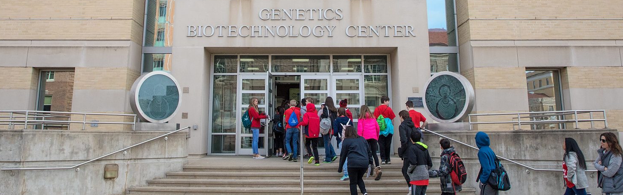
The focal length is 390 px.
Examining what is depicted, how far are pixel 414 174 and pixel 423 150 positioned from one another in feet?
1.36

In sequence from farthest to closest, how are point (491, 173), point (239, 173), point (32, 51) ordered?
point (32, 51), point (239, 173), point (491, 173)

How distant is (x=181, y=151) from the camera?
9211mm

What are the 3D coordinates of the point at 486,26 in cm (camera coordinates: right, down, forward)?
(538, -217, 1198)

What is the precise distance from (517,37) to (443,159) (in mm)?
7745

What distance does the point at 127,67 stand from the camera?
1156 centimetres

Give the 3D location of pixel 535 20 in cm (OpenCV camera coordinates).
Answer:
(688, -235, 1200)

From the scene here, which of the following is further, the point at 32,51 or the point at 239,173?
the point at 32,51

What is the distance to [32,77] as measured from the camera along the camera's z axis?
1149 centimetres

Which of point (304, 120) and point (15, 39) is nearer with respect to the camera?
point (304, 120)

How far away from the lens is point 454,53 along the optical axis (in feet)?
41.5

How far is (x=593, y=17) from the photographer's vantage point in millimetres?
12039

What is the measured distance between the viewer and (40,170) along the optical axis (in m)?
7.63

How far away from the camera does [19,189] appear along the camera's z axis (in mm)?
7435

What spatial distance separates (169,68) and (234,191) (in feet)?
18.5

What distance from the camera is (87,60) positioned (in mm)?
11508

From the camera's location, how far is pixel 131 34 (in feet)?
38.4

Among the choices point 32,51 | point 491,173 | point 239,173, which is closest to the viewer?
point 491,173

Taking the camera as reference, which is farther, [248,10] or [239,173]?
[248,10]

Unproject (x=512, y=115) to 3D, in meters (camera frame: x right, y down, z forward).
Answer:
(5.90, 0.52, 11.46)

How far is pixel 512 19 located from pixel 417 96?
12.4 feet

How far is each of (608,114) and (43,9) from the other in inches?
676

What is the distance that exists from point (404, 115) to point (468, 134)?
1.77 m
